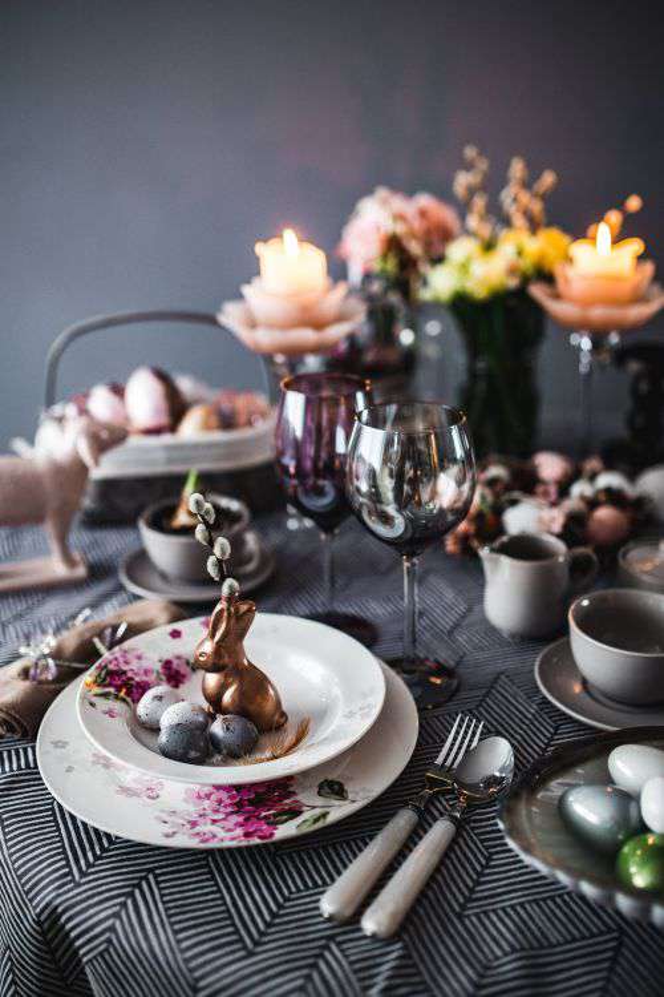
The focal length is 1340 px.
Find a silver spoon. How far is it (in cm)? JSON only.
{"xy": [436, 842], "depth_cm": 88.9}
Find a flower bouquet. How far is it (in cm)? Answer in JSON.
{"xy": [499, 301], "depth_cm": 150.0}
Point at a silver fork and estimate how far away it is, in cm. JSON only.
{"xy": [397, 826], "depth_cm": 89.7}
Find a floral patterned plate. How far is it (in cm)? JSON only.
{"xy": [221, 802], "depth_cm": 92.6}
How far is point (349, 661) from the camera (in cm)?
103.5
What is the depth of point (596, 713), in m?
1.02
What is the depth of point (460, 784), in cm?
94.8
